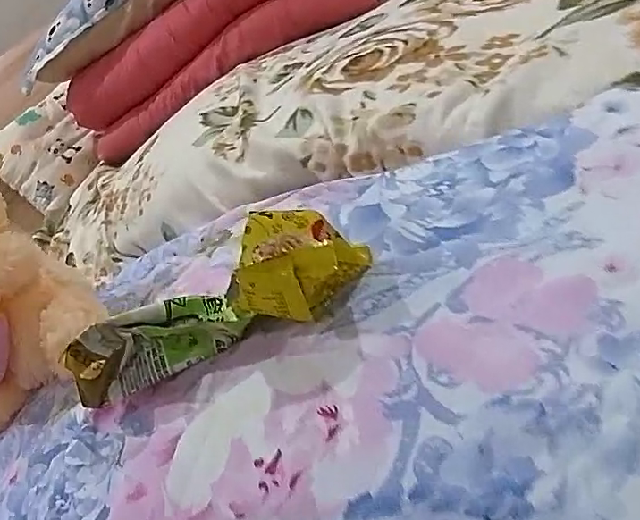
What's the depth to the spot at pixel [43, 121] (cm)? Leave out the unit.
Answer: 114.3
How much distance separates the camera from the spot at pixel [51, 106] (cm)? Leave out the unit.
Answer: 117.5
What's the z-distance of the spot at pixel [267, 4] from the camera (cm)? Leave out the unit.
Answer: 79.3
